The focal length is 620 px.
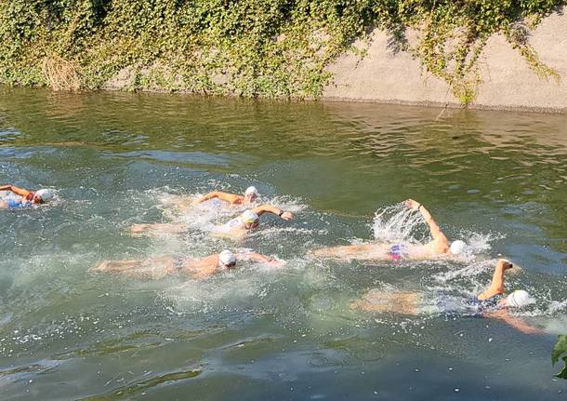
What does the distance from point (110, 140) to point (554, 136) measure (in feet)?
44.6

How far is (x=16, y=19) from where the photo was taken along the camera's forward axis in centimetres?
3072

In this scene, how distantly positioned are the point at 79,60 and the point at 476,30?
1794 centimetres

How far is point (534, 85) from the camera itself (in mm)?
21844

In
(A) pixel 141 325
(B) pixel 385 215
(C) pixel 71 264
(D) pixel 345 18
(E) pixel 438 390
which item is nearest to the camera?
(E) pixel 438 390

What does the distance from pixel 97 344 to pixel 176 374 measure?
146 cm

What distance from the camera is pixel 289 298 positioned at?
33.3ft

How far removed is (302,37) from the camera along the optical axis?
25.8 metres

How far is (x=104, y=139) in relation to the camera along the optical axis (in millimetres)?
19734

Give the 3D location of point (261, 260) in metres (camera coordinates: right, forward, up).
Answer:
(-0.39, 11.23, -1.07)

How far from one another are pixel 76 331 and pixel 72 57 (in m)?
23.3

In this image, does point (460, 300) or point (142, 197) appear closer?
point (460, 300)

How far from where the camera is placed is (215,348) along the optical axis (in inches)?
342

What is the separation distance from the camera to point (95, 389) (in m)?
7.80

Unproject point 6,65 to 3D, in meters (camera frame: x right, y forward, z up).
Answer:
(-13.58, 30.64, 6.62)

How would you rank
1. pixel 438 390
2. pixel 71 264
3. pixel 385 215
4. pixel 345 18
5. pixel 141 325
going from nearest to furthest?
pixel 438 390, pixel 141 325, pixel 71 264, pixel 385 215, pixel 345 18

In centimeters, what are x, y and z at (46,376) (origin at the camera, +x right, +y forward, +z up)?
(-308, 808, -227)

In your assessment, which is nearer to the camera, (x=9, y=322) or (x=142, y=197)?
(x=9, y=322)

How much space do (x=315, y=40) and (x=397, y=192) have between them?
1259cm

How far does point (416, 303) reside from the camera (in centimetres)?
993

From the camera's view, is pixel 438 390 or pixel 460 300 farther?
pixel 460 300

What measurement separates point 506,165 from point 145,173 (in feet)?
30.7

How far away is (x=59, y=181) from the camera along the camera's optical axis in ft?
52.0
